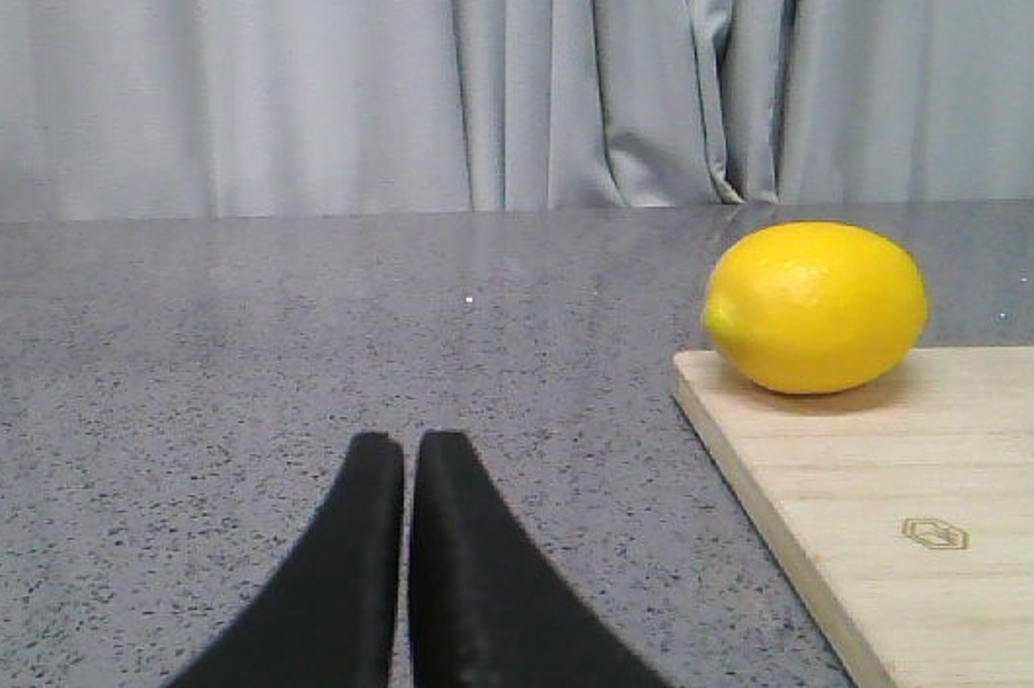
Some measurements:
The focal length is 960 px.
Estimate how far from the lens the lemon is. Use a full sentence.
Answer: The camera sees the lemon at a depth of 343 mm.
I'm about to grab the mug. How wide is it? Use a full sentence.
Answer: I don't see any mug in this image.
